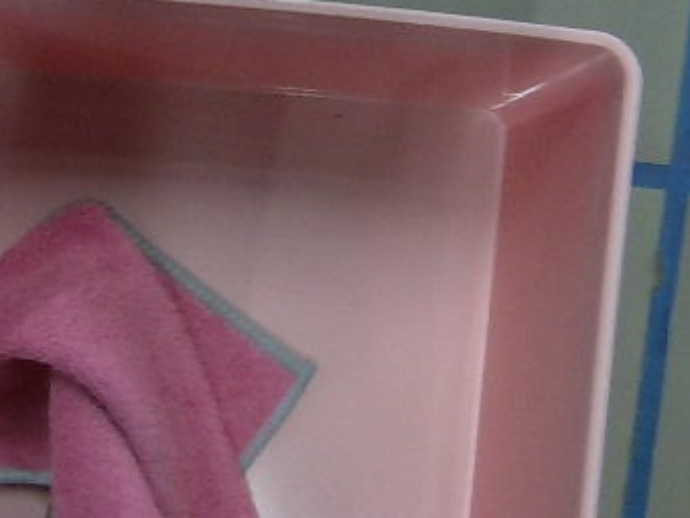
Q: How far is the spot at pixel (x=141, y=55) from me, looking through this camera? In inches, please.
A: 13.1 in.
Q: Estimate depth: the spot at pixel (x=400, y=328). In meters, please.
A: 0.383 m.
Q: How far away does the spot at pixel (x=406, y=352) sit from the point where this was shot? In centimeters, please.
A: It's 38.4 cm away.
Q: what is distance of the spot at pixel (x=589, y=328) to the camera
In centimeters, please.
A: Depth: 29.6 cm.
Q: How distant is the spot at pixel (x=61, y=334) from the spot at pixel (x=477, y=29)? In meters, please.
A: It's about 0.167 m.
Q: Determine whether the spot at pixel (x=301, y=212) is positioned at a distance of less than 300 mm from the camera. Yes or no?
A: No
